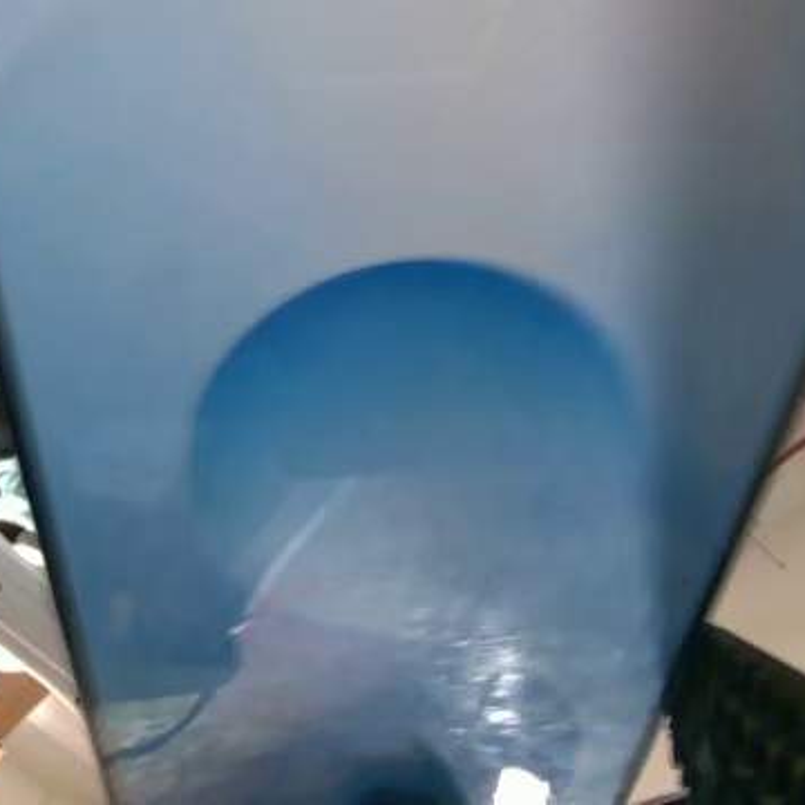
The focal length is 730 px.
For pointing at the phone, the required shift in the wrist image is up.
To line the gripper up with the phone, it needs to move 0.9 cm to the right.
